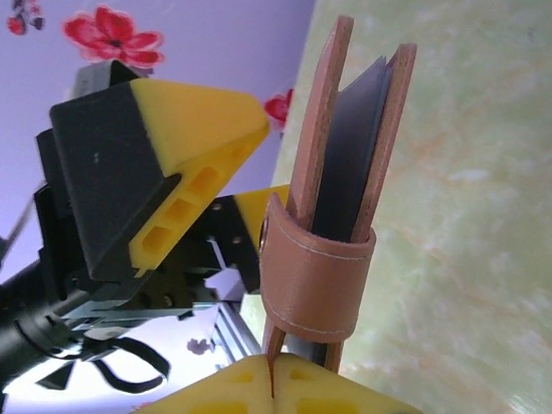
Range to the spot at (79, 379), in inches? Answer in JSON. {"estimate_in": 23.0}
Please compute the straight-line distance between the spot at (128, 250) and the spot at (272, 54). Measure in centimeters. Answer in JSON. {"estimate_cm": 52.1}
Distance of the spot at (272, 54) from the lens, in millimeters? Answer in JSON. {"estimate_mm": 577}
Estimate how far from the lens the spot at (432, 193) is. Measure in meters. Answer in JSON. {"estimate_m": 0.291}
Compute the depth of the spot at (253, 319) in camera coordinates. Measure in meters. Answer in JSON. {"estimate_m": 0.535}
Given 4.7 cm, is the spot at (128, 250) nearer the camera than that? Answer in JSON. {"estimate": false}
